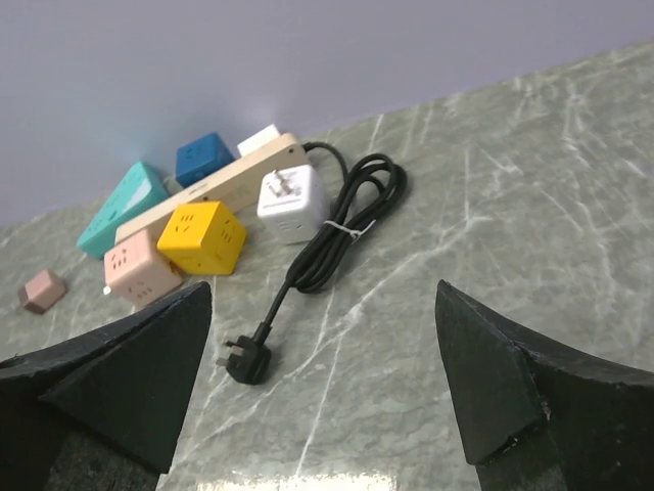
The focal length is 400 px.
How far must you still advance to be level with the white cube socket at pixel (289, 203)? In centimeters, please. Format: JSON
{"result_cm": 19.4}
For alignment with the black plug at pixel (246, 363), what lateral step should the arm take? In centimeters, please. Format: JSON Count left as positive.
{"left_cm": 6.8}
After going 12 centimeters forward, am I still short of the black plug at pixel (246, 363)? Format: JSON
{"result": false}
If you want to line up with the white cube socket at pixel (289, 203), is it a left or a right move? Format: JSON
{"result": "left"}
